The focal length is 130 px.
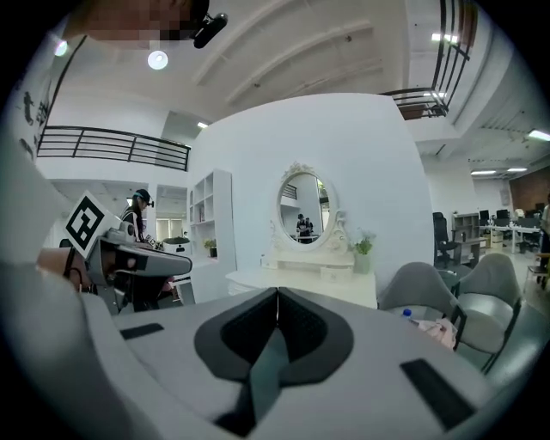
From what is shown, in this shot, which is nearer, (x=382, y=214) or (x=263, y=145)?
(x=382, y=214)

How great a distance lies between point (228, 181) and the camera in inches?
63.51

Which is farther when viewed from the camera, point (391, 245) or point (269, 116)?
point (269, 116)

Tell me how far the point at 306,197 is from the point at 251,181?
69.7 centimetres

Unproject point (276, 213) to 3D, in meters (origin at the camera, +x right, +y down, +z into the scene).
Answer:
(-0.002, -0.069, 1.149)

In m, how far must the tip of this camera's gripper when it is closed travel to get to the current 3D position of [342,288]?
0.65

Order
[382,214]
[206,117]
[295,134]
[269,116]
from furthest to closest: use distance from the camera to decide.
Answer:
[206,117] > [269,116] > [295,134] > [382,214]

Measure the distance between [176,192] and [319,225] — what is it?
146.84 inches

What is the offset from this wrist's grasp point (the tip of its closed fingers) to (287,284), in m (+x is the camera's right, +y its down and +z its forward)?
(0.072, 0.319, 0.618)

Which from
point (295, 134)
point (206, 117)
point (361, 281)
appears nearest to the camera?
point (361, 281)

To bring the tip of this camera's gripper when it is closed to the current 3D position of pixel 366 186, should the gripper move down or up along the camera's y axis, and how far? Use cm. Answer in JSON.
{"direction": "up", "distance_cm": 29.1}

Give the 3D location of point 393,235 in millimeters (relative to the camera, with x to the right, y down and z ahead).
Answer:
(743, 93, 664)

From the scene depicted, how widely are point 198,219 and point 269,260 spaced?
1.40m

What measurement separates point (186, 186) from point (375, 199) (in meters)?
3.79

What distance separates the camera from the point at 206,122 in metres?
3.51

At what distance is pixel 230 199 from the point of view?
1617mm

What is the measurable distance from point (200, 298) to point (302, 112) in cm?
218.4

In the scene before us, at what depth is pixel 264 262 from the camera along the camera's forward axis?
1090mm

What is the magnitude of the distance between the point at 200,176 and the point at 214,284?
2077mm

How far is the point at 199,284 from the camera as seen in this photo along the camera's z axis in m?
1.19

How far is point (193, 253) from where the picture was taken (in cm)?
200.0

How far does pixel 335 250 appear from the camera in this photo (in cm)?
84.4

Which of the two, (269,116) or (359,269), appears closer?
(359,269)

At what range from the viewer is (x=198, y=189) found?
1819mm

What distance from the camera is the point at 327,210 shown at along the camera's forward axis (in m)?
0.92

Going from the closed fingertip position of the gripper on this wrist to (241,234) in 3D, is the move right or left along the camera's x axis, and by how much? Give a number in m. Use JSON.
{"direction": "left", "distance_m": 0.416}

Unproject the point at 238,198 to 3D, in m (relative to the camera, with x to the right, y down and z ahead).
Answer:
(-0.467, -0.274, 1.548)
